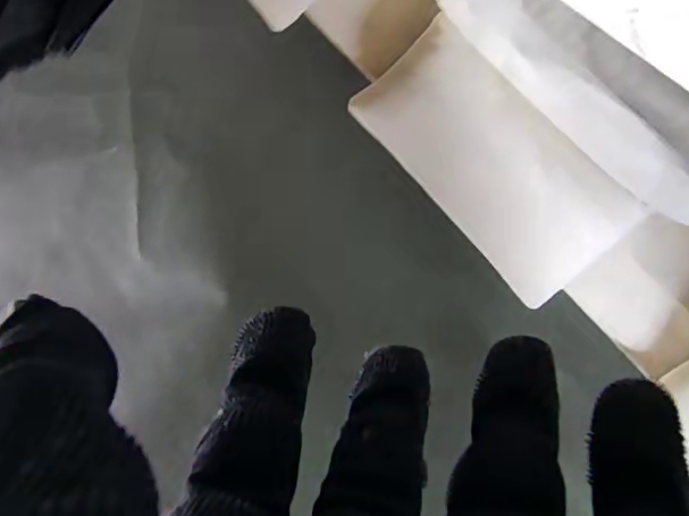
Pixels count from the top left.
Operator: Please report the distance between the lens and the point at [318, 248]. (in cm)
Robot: 67.8
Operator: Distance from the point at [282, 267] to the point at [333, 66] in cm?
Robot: 24.3
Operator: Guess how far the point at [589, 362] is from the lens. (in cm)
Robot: 61.3
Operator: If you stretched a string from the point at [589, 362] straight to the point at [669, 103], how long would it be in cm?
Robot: 25.9
